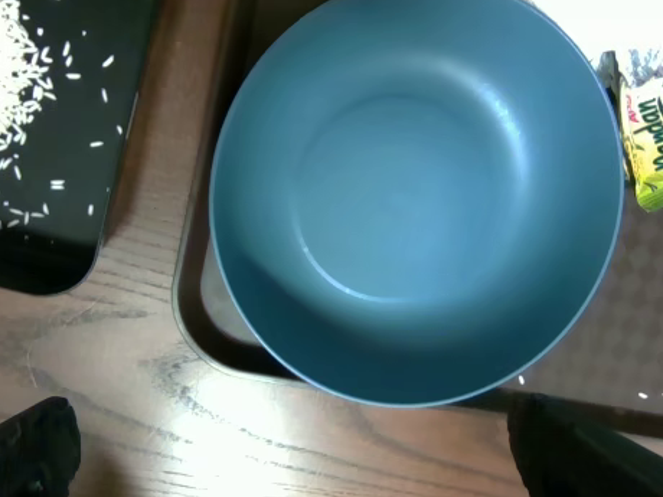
Measured from the fingertips, the shallow black rectangular tray at (649, 343) is 12 inches away.
